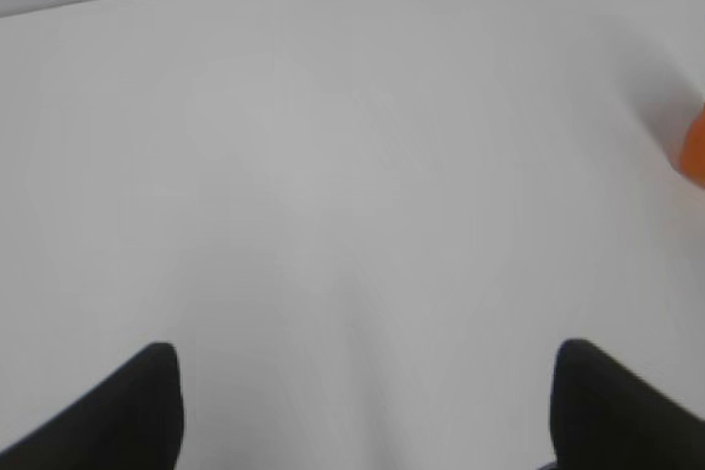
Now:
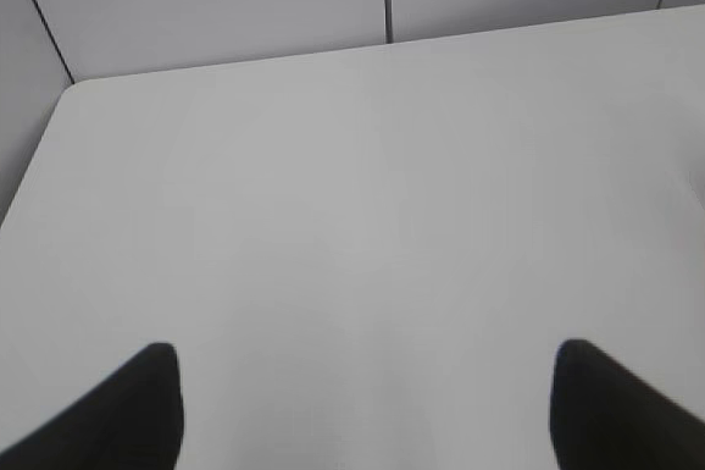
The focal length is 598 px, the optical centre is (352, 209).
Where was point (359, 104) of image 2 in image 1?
[280, 33]
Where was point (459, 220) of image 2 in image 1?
[395, 155]
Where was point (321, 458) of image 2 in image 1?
[270, 419]
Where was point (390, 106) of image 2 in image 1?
[315, 33]
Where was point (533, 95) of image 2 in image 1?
[464, 12]
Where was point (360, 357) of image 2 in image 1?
[302, 310]
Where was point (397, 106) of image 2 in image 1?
[321, 33]
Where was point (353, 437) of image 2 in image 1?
[301, 394]
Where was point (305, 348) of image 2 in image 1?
[244, 307]
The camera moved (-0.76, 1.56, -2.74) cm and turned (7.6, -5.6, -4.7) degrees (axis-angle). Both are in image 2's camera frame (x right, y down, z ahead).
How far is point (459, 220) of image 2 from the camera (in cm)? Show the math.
Match in image 1: (395, 155)
Lens distortion: small
Corrected for the turn = (395, 155) rotated by (-7.6, 5.6, 4.7) degrees = (455, 240)
Parallax in y = 240 − 220 = 20 px
Pixels from centre = 240 − 209 = 31 px
Depth = (focal length × move down − pixels from centre × move ahead) ÷ parallax = (598 × 1.56 − 31 × (-2.74)) ÷ 20 = (932.88 − (-84.94)) ÷ 20 = 1017.82 ÷ 20 = 50.9 cm
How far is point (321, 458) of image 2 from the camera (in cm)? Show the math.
Match in image 1: (270, 419)
Lens distortion: small
Corrected for the turn = (270, 419) rotated by (-7.6, 5.6, 4.7) degrees = (305, 505)
Parallax in y = 505 − 458 = 47 px
Pixels from centre = 505 − 209 = 296 px
Depth = (focal length × move down − pixels from centre × move ahead) ÷ parallax = (598 × 1.56 − 296 × (-2.74)) ÷ 47 = (932.88 − (-811.04)) ÷ 47 = 1743.92 ÷ 47 = 37.1 cm
